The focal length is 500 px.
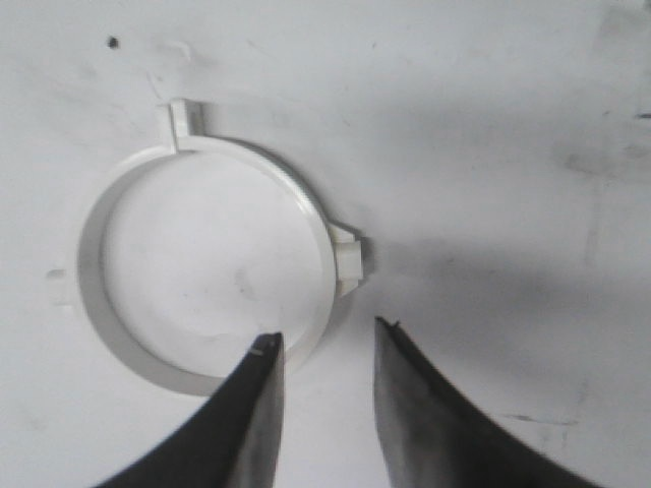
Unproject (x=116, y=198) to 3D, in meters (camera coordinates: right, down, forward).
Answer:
(-0.098, -0.016, 0.240)

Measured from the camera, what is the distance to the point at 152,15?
0.225m

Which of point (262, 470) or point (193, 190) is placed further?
point (193, 190)

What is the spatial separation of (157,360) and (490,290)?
6.55 inches

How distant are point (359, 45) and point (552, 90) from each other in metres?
0.086

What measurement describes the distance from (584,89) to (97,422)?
0.282 meters

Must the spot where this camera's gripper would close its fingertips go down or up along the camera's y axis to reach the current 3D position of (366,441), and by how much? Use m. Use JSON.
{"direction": "down", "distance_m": 0.073}

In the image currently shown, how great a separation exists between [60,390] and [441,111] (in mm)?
234

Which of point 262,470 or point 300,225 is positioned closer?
point 262,470

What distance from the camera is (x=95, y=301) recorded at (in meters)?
0.235

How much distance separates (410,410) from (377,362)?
0.093ft

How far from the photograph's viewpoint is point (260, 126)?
0.230m

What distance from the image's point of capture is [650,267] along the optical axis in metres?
0.228

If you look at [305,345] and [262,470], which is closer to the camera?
[262,470]

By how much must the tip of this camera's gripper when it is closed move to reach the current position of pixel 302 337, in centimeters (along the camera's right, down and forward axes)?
(-1.3, 1.9, 12.6)

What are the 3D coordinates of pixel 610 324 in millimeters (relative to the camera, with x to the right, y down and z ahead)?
(133, 43, 233)

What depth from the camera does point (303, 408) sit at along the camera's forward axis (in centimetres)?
25.1

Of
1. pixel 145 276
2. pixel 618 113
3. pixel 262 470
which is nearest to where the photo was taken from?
pixel 262 470

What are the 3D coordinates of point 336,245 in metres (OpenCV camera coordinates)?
(0.006, 0.006, 0.236)

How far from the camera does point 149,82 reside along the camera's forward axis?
0.757 ft

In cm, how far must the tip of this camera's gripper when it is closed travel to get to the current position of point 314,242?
12.3

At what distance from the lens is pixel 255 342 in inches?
4.19

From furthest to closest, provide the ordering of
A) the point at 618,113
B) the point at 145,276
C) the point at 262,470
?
1. the point at 145,276
2. the point at 618,113
3. the point at 262,470

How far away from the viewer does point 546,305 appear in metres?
0.234

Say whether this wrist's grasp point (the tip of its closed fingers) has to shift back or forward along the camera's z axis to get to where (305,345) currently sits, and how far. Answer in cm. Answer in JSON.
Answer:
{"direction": "forward", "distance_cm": 12.7}

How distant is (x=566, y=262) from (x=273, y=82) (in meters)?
0.156

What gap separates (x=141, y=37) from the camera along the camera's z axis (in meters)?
0.227
